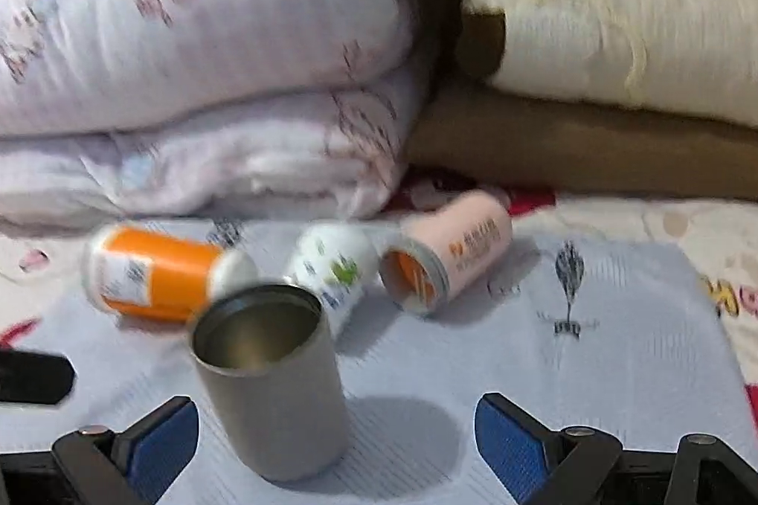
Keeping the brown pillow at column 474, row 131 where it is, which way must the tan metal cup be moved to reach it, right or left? Right
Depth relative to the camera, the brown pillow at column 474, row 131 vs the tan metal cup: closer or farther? Farther
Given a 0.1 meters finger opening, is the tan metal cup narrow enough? Yes
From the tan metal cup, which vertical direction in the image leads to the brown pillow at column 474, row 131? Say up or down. Up
